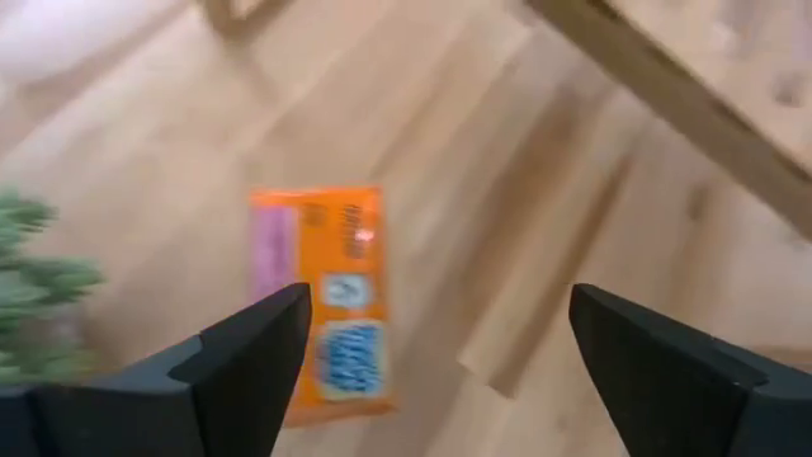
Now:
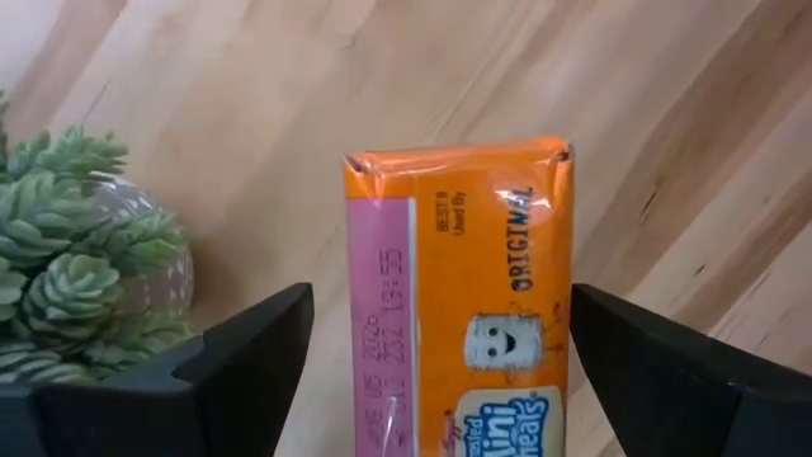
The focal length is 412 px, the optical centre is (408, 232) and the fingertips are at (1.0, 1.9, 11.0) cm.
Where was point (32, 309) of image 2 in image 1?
out of view
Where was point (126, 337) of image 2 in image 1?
[31, 358]
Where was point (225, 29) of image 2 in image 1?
[139, 144]
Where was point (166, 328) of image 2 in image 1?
[64, 356]
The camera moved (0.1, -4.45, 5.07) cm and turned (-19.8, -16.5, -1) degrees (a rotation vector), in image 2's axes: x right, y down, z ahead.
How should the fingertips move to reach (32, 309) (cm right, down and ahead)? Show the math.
Same point in image 1: out of view, so can't triangulate
Depth by eye ≈ 9.5 cm
Right of the camera = (x - centre x) × depth / focal length = (32 - 408) × 9.5 / 412 = -8.7 cm
Down from the camera = (y - centre y) × depth / focal length = (309 - 232) × 9.5 / 412 = 1.8 cm
From the fingertips = (right, down, depth) - fingertips = (-8.7, 1.8, 9.5) - (1.0, 1.9, 11.0) = (-9.7, -0.1, -1.5) cm
Is that point where the fingertips would close? no
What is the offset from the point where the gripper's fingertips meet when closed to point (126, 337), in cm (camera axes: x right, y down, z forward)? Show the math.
Same point in image 1: (31, 358)
Lens distortion: small
Without the rotation = (31, 358) rotated by (19.8, 16.5, 1) degrees = (216, 198)
Disparity in y = 198 - 337 = -139 px
Pixels from centre = 198 - 232 = -34 px
Depth = (focal length × move down - pixels from centre × move ahead) / disparity = (412 × (-4.45) - (-34) × 5.07) / (-139) = (-1833.4 - (-172.38)) / (-139) = -1661.02 / (-139) = 11.9 cm
Right of the camera ≈ -8.3 cm
Down from the camera ≈ 3.1 cm
From the fingertips = (right, down, depth) - fingertips = (-8.3, 3.1, 11.9) - (1.0, 1.9, 11.0) = (-9.3, 1.2, 0.9) cm
Is that point where the fingertips would close? no
